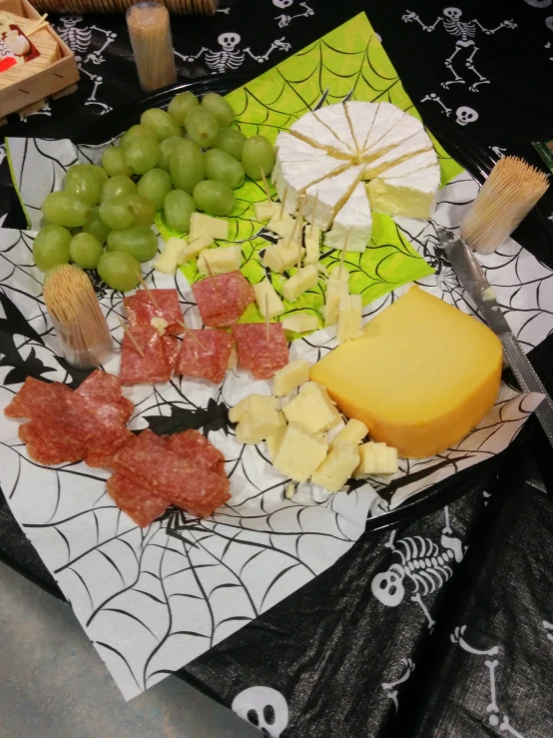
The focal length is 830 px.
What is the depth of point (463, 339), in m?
0.52
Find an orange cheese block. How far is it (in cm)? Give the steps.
Pixel: (416, 374)
Endpoints: (314, 380), (502, 361)
Span in pixels = √((502 - 314)² + (380 - 361)²) = 189 px
True span ≈ 11.7 cm
Depth = focal length × true span / span in pixels = 830 × 11.7 / 189 = 51.4 cm
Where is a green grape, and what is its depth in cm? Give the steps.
Pixel: (187, 166)
Endpoints: (187, 141), (188, 193)
Span in pixels = √((188 - 187)² + (193 - 141)²) = 52 px
True span ≈ 3.6 cm
Depth = focal length × true span / span in pixels = 830 × 3.6 / 52 = 57.5 cm
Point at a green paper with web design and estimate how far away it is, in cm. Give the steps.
Pixel: (277, 112)
Endpoints: (319, 325), (331, 31)
Span in pixels = √((331 - 319)² + (325 - 31)²) = 294 px
True span ≈ 22.3 cm
Depth = focal length × true span / span in pixels = 830 × 22.3 / 294 = 63.0 cm
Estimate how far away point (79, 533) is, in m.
0.45
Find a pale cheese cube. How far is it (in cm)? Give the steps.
Pixel: (299, 453)
Endpoints: (285, 474), (313, 435)
Span in pixels = √((313 - 285)² + (474 - 435)²) = 48 px
True span ≈ 2.8 cm
Depth = focal length × true span / span in pixels = 830 × 2.8 / 48 = 48.4 cm
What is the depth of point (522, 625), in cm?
47.5
